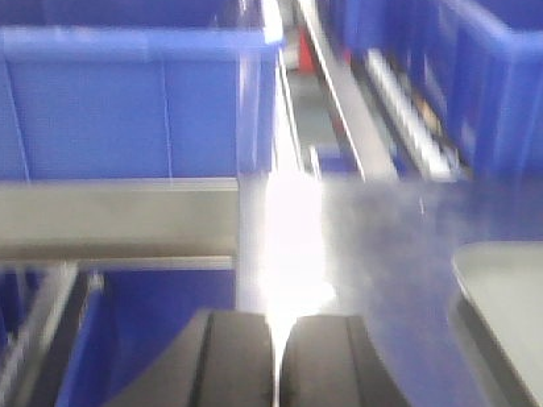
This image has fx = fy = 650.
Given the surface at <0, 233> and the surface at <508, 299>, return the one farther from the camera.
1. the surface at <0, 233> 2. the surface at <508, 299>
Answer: 1
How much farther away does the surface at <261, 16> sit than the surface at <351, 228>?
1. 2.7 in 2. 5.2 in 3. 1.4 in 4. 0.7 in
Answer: 2
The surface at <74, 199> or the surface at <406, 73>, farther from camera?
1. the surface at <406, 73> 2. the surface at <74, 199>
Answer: 1
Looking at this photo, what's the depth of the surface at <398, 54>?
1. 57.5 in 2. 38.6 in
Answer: 2
